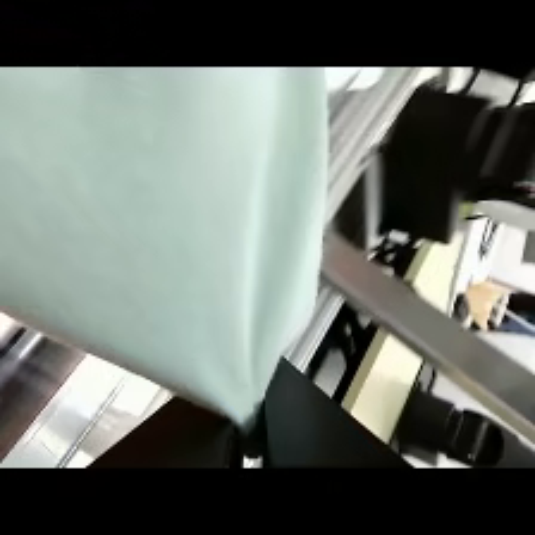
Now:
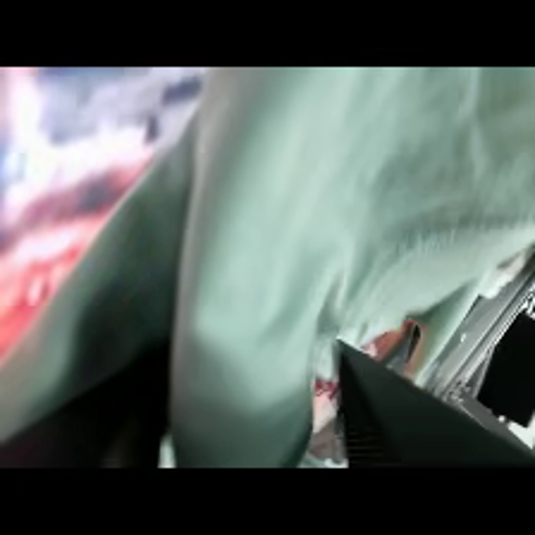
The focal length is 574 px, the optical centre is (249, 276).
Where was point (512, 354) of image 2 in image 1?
[403, 157]
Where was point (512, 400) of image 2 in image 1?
[421, 217]
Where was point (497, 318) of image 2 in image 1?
[373, 112]
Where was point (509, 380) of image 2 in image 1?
[410, 193]
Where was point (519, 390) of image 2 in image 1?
[425, 202]
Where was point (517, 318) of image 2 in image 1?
[403, 104]
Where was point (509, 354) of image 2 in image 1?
[400, 158]
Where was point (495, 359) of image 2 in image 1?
[384, 170]
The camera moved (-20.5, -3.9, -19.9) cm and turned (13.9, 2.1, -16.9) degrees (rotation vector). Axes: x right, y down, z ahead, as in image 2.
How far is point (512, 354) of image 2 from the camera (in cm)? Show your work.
Match in image 1: (403, 157)
Lens distortion: small
Without the rotation = (403, 157) rotated by (-13.9, -2.1, 16.9) degrees = (386, 342)
Shift in x = 386 - 512 = -126 px
Pixels from centre = 386 - 249 = 137 px
Depth = (focal length * move right - pixels from centre * move ahead) / shift = (574 * (-20.5) - 137 * (-19.9)) / (-126) = (-11767 - (-2726.3)) / (-126) = -9040.7 / (-126) = 71.8 cm
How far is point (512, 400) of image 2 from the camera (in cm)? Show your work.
Match in image 1: (421, 217)
Lens distortion: small
Without the rotation = (421, 217) rotated by (-13.9, -2.1, 16.9) degrees = (390, 405)
Shift in x = 390 - 512 = -122 px
Pixels from centre = 390 - 249 = 141 px
Depth = (focal length * move right - pixels from centre * move ahead) / shift = (574 * (-20.5) - 141 * (-19.9)) / (-122) = (-11767 - (-2805.9)) / (-122) = -8961.1 / (-122) = 73.5 cm
